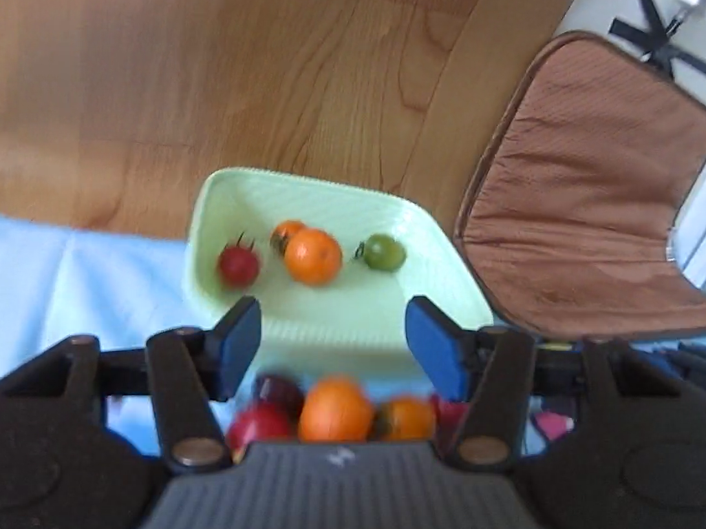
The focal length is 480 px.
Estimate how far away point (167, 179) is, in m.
0.35
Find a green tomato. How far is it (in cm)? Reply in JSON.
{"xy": [384, 252], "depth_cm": 36.3}
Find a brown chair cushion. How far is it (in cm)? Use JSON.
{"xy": [594, 191], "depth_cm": 46.5}
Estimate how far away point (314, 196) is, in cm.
36.9
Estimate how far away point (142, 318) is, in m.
0.25
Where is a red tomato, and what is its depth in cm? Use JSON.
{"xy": [237, 263], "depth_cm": 29.7}
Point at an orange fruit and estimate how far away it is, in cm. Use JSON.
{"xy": [312, 256], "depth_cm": 31.3}
